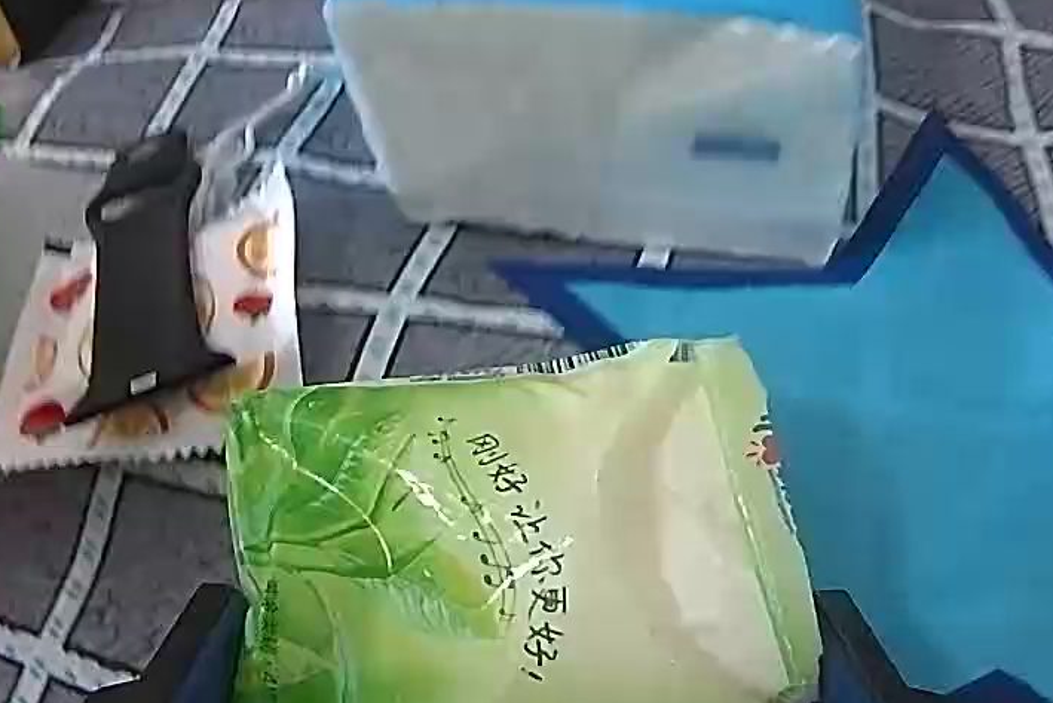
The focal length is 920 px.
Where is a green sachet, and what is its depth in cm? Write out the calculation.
Location: (508, 575)
Edges: (249, 607), (794, 537)
Apparent size = √((794 − 249)² + (607 − 537)²) = 549 px
True size ≈ 6.9 cm
Depth = focal length × true size / apparent size = 920 × 6.9 / 549 = 11.6 cm
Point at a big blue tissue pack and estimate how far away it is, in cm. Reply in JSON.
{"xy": [599, 26], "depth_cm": 13.6}
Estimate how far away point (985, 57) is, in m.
0.204
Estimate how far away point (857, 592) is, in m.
0.128
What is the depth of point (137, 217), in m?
0.181
